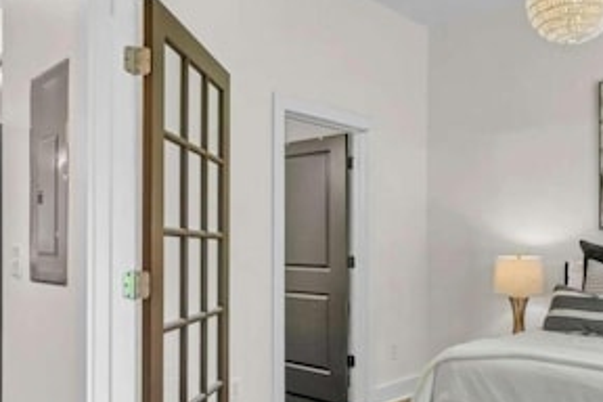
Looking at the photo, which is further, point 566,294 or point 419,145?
point 419,145

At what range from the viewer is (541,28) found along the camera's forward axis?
293 centimetres

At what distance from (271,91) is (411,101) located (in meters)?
1.54

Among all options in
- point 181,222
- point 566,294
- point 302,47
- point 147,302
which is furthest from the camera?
point 302,47

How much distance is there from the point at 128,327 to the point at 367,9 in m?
3.22

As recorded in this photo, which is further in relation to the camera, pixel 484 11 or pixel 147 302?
pixel 484 11

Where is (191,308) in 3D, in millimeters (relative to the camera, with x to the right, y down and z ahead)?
(-439, 438, 2380)

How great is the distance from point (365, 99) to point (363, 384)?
2027 millimetres

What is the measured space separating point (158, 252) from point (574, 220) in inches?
123

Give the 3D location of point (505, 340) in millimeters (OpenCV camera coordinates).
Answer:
(956, 655, 2729)

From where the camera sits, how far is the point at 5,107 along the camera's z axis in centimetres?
254

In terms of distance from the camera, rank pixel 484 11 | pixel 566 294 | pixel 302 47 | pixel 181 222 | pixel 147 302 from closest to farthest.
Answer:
pixel 147 302 < pixel 181 222 < pixel 566 294 < pixel 302 47 < pixel 484 11

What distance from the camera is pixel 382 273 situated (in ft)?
14.3

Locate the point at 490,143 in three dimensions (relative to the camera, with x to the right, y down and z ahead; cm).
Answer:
(142, -42, 447)

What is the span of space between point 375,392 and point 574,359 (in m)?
2.16

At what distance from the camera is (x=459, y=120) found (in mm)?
4671

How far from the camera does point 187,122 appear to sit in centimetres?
234

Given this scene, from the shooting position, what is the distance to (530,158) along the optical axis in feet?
14.0

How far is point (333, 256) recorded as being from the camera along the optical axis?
14.3 ft

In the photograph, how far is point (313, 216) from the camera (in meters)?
4.56

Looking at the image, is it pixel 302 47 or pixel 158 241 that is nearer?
pixel 158 241

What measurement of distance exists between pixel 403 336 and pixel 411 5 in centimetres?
248

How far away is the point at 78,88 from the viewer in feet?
6.23
